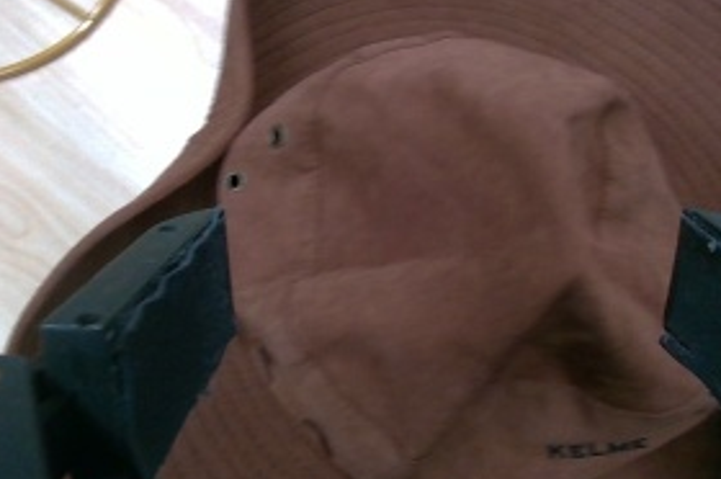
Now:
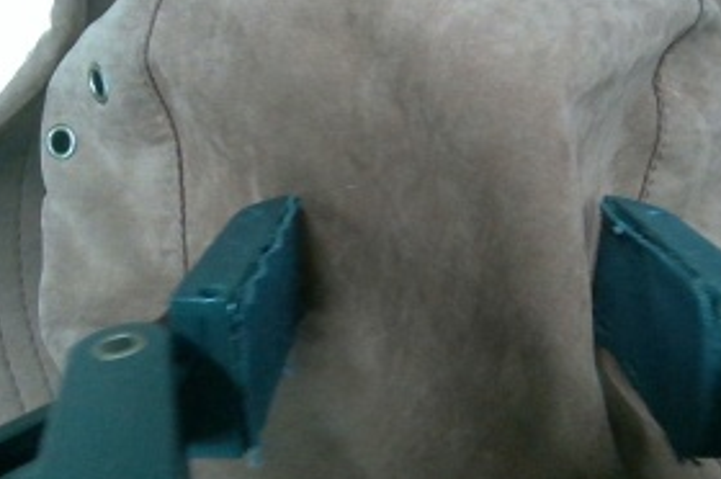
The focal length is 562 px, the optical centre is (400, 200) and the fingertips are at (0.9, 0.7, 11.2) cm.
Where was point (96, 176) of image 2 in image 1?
[257, 200]
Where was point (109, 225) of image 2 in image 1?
[265, 229]
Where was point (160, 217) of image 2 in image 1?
[302, 221]
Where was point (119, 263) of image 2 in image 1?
[271, 254]
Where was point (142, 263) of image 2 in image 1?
[286, 252]
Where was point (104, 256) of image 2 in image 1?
[261, 249]
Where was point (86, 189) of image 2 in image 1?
[250, 208]
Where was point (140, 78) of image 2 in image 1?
[308, 129]
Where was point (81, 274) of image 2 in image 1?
[245, 261]
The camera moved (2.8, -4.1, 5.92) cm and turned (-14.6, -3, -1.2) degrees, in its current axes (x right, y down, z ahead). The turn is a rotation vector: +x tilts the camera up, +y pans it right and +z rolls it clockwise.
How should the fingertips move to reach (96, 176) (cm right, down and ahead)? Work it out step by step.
Same point in image 1: (257, 200)
Lens distortion: small
Without the rotation = (257, 200) rotated by (14.6, 3, 1.2) degrees = (285, 52)
Parallax in x = 285 − 96 = 189 px
Pixels from centre = 285 − 400 = -115 px
Depth = (focal length × move right − pixels from centre × move ahead) ÷ parallax = (562 × 2.8 − (-115) × 5.92) ÷ 189 = (1573.6 − (-680.8)) ÷ 189 = 2254.4 ÷ 189 = 11.9 cm
Right of the camera = (x − centre x) × depth ÷ focal length = (96 − 400) × 11.9 ÷ 562 = -6.4 cm
Down from the camera = (y − centre y) × depth ÷ focal length = (176 − 200) × 11.9 ÷ 562 = -0.5 cm
Offset = (right, down, depth) − fingertips = (-6.4, -0.5, 11.9) − (0.9, 0.7, 11.2) = (-7.3, -1.2, 0.7) cm
Between the fingers? no
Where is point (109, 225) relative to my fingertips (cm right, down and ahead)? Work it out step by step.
Same point in image 1: (265, 229)
Lens distortion: small
Without the rotation = (265, 229) rotated by (14.6, 3, 1.2) degrees = (294, 82)
Parallax in x = 294 − 109 = 185 px
Pixels from centre = 294 − 400 = -106 px
Depth = (focal length × move right − pixels from centre × move ahead) ÷ parallax = (562 × 2.8 − (-106) × 5.92) ÷ 185 = (1573.6 − (-627.52)) ÷ 185 = 2201.12 ÷ 185 = 11.9 cm
Right of the camera = (x − centre x) × depth ÷ focal length = (109 − 400) × 11.9 ÷ 562 = -6.2 cm
Down from the camera = (y − centre y) × depth ÷ focal length = (225 − 200) × 11.9 ÷ 562 = 0.5 cm
Offset = (right, down, depth) − fingertips = (-6.2, 0.5, 11.9) − (0.9, 0.7, 11.2) = (-7.1, -0.2, 0.7) cm
Between the fingers? no
